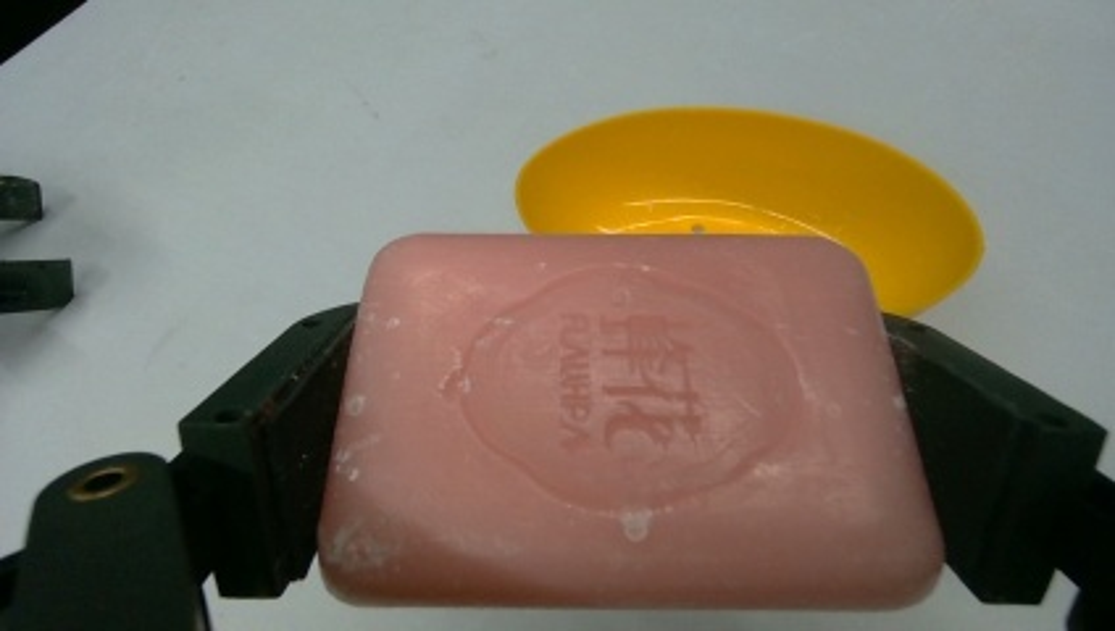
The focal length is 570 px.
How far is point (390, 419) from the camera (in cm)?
7.0
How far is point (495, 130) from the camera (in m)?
0.281
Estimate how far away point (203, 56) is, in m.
0.371
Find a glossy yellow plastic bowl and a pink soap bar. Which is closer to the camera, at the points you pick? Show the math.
Glossy yellow plastic bowl: at (690, 169), depth ≈ 19.3 cm
Pink soap bar: at (624, 440), depth ≈ 6.8 cm
Depths: 6.8 < 19.3
Answer: pink soap bar
